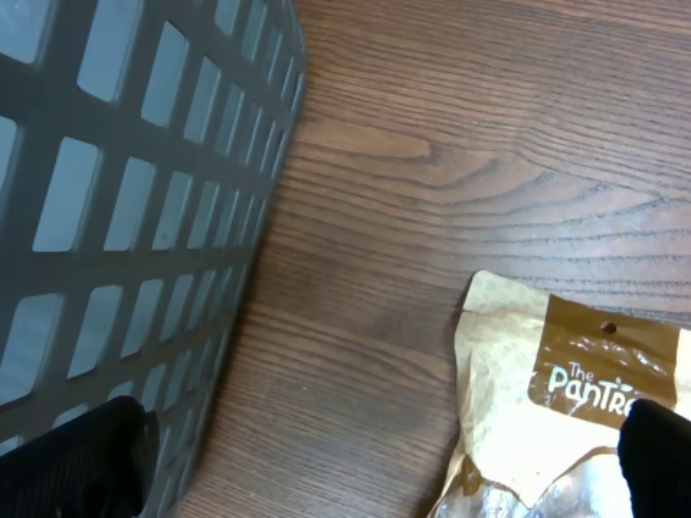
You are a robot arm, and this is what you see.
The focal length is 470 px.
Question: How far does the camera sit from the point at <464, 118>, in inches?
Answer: Around 10.7 in

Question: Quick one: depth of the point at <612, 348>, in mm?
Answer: Around 236 mm

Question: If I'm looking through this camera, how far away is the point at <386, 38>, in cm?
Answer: Around 28.0 cm

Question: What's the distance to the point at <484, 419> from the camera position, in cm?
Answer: Around 23.9 cm

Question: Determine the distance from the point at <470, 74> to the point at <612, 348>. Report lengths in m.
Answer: Around 0.173 m

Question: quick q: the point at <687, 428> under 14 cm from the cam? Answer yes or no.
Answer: Yes

